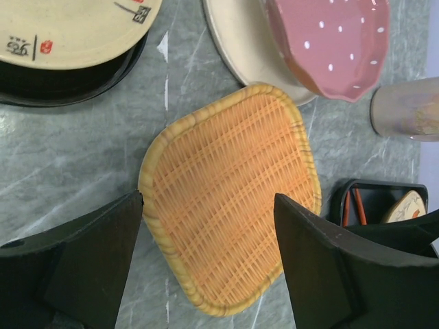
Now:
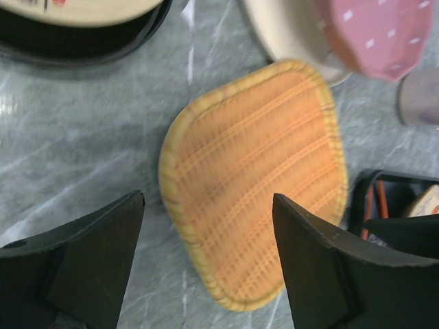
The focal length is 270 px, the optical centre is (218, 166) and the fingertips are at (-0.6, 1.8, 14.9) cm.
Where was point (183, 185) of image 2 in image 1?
[160, 201]
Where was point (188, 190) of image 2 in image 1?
[166, 205]
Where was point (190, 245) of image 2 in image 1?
[168, 255]
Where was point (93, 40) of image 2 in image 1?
[76, 80]
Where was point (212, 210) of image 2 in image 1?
[189, 223]
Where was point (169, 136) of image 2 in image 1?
[146, 158]
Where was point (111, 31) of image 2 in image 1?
[90, 73]
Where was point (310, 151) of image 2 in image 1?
[283, 165]
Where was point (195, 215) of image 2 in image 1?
[172, 228]
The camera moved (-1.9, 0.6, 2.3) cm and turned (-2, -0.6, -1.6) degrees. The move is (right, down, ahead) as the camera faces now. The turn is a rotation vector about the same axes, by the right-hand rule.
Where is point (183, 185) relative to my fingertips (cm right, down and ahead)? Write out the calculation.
Match in image 1: (160, 201)
Lens distortion: small
With the camera's turn undone = (160, 201) rotated by (2, 0.6, 1.6) degrees = (162, 190)
Parallax in x = 162 - 183 = -21 px
Pixels from centre = 162 - 218 = -56 px
Depth = (focal length × move right - pixels from centre × move ahead) / parallax = (270 × (-1.9) - (-56) × 2.3) / (-21) = (-513 - (-128.8)) / (-21) = -384.2 / (-21) = 18.3 cm
Right of the camera = (x - centre x) × depth / focal length = (183 - 218) × 18.3 / 270 = -2.4 cm
Down from the camera = (y - centre y) × depth / focal length = (185 - 166) × 18.3 / 270 = 1.3 cm
Offset = (right, down, depth) - fingertips = (-2.4, 1.3, 18.3) - (-0.6, 1.8, 14.9) = (-1.8, -0.5, 3.4) cm
Between the fingers? no
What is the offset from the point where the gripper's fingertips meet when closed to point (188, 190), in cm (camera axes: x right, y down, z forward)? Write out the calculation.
Match in image 1: (166, 205)
Lens distortion: small
With the camera's turn undone = (166, 205) rotated by (2, 0.6, 1.6) degrees = (168, 194)
Parallax in x = 168 - 188 = -20 px
Pixels from centre = 168 - 218 = -50 px
Depth = (focal length × move right - pixels from centre × move ahead) / parallax = (270 × (-1.9) - (-50) × 2.3) / (-20) = (-513 - (-115)) / (-20) = -398 / (-20) = 19.9 cm
Right of the camera = (x - centre x) × depth / focal length = (188 - 218) × 19.9 / 270 = -2.2 cm
Down from the camera = (y - centre y) × depth / focal length = (190 - 166) × 19.9 / 270 = 1.8 cm
Offset = (right, down, depth) - fingertips = (-2.2, 1.8, 19.9) - (-0.6, 1.8, 14.9) = (-1.6, 0.0, 5.0) cm
Between the fingers? no
